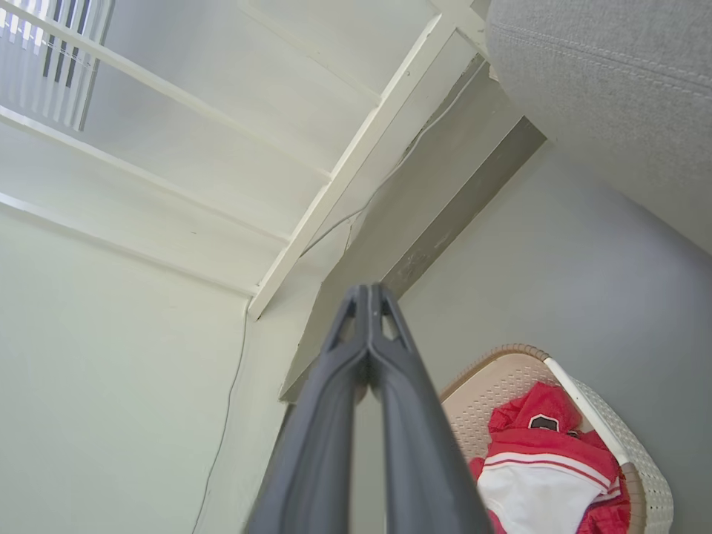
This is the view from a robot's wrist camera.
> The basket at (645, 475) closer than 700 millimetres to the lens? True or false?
true
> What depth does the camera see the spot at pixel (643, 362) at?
407 millimetres
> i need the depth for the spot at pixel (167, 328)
917 millimetres
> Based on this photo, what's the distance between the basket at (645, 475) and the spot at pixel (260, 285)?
863 millimetres
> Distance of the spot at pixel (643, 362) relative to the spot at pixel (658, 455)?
98 millimetres
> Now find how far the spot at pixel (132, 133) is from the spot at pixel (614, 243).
1036 millimetres
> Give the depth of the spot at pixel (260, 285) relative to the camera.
984 millimetres
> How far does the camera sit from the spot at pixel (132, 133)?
889 millimetres
